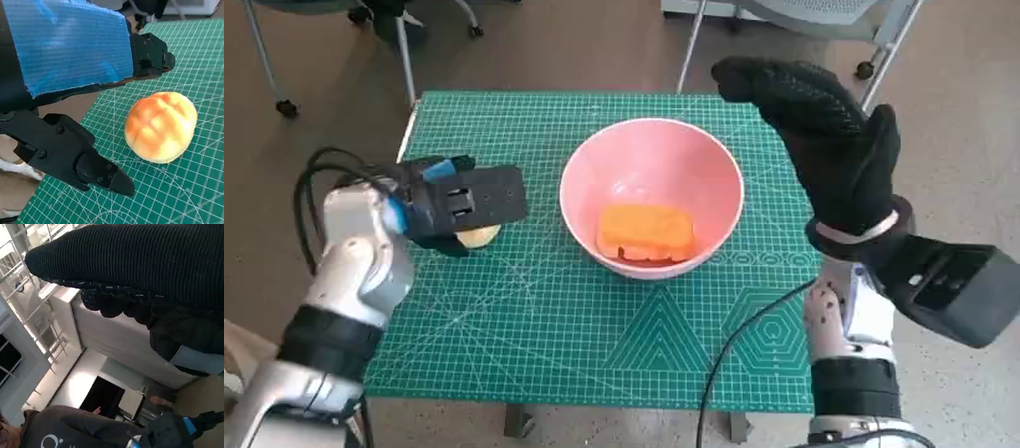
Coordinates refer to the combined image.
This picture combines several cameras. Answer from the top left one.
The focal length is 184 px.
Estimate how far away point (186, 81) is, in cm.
24.5
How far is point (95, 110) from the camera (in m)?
0.28
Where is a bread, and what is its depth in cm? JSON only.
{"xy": [160, 127], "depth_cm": 16.7}
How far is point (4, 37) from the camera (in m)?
0.05
